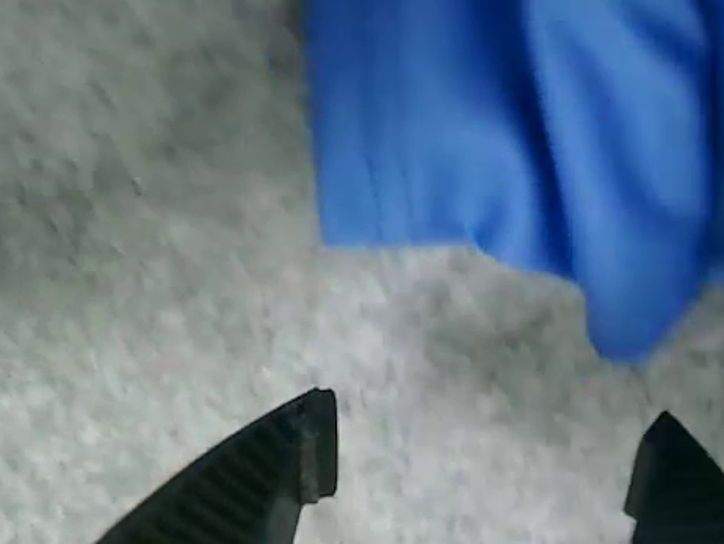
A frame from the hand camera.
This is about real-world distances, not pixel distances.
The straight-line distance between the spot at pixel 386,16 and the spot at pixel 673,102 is 5.0 cm.
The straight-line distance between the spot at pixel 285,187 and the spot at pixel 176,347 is 4.7 cm.
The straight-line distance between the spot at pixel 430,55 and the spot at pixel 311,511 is 11.8 cm.
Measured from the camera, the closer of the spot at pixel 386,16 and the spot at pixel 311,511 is the spot at pixel 386,16.
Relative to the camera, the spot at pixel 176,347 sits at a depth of 15.7 cm.
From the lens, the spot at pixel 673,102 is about 11.7 cm away.
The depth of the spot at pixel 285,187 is 13.7 cm.
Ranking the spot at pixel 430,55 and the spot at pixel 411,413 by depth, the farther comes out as the spot at pixel 411,413.
